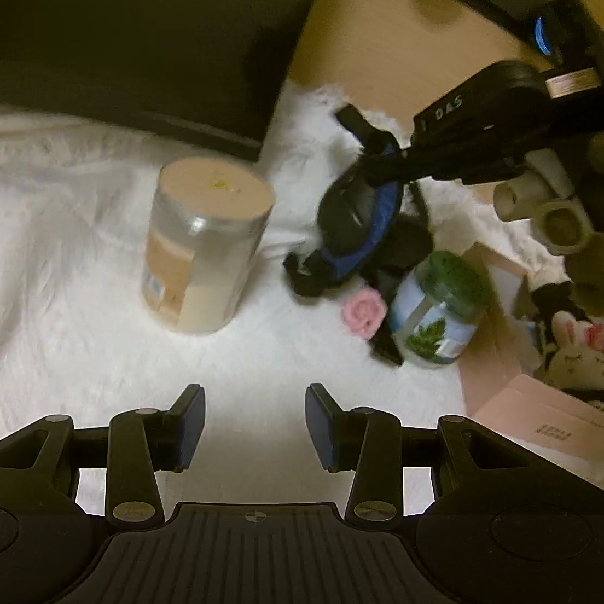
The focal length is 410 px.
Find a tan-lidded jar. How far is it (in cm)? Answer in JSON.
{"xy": [203, 256], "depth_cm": 23.6}
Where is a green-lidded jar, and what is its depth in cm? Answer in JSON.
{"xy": [440, 309], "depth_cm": 28.6}
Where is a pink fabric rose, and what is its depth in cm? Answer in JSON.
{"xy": [361, 312], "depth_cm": 32.2}
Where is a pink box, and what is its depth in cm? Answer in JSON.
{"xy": [547, 425], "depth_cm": 27.9}
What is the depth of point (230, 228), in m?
0.226
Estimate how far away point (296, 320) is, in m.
0.321
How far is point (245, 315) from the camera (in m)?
0.309
